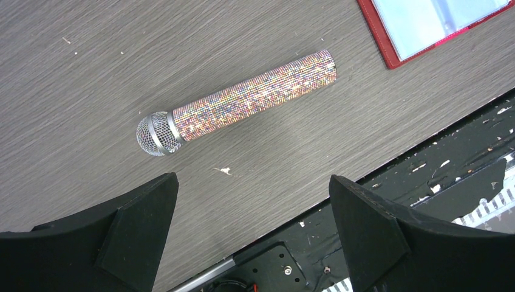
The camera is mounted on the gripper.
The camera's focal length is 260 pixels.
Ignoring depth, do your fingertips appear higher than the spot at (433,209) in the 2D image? Yes
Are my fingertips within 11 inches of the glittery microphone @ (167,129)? Yes
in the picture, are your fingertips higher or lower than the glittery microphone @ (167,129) Lower
